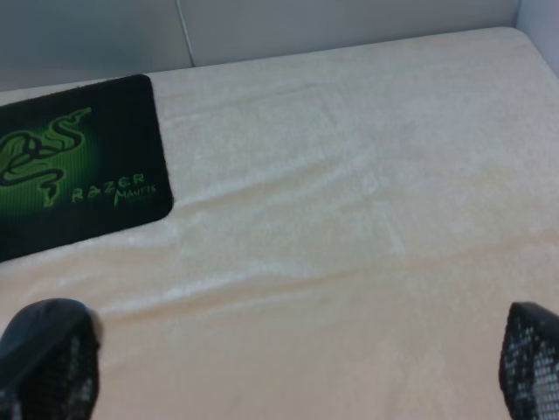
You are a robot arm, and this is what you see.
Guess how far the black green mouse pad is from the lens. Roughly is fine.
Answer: Approx. 560 millimetres.
